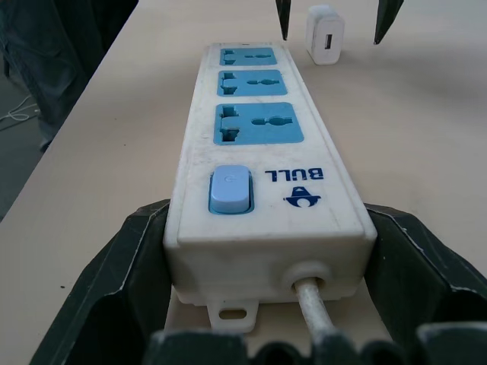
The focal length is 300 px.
Which of the blue switch and the charger is at the front, depth-wise?
blue switch
Looking at the picture, what's the actual width of the blue switch? (in centimetres) Just the number.
1.1
Straight-line distance, the charger to the blue switch? (in centimetres) Just the number.
19.1
